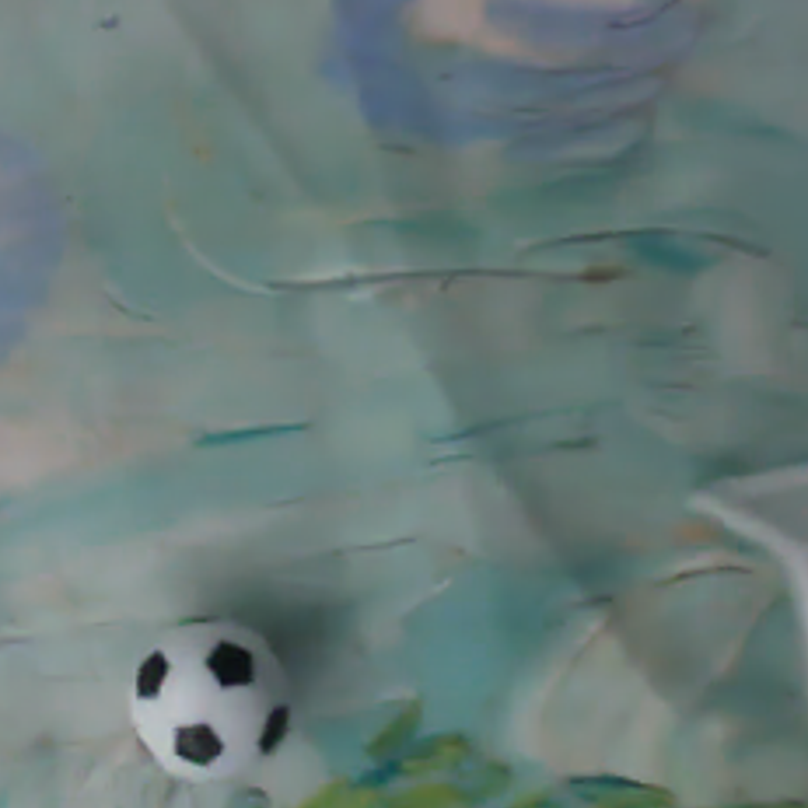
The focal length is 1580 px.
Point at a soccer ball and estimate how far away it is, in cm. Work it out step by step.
Location: (208, 683)
Endpoints: (209, 624), (209, 781)
Span in the image = 781 - 624 = 157 px
Physical span: about 3.3 cm
Depth = focal length * physical span / span in the image = 1580 * 3.3 / 157 = 33.2 cm
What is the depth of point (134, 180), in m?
0.342
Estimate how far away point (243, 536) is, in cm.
35.4
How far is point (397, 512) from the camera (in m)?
0.354
